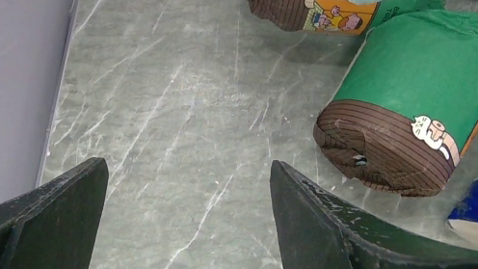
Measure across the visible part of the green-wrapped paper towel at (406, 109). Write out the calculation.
True size ~ 16.0 cm
Edges: (363, 182), (465, 13)
Size in the image = sqrt((465 - 363)**2 + (182 - 13)**2) = 197 px
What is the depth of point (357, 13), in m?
0.332
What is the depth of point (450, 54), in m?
0.287
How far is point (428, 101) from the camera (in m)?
0.279
